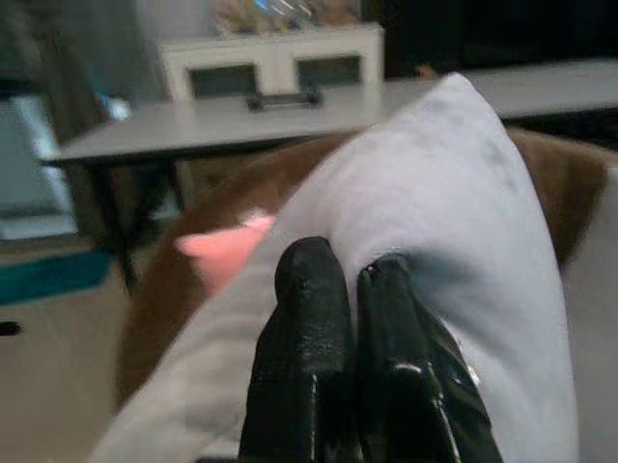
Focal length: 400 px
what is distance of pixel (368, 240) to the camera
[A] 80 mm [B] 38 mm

A

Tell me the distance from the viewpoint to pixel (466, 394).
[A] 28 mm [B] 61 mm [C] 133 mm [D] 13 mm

B

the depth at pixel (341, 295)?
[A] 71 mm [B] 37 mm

A

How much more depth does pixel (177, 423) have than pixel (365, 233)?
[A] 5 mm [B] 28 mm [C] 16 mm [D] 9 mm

B

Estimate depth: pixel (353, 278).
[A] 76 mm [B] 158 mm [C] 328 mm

A

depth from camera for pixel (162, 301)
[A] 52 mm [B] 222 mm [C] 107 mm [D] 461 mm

D

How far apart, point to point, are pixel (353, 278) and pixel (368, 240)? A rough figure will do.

9 mm

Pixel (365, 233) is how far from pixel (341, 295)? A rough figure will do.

17 mm

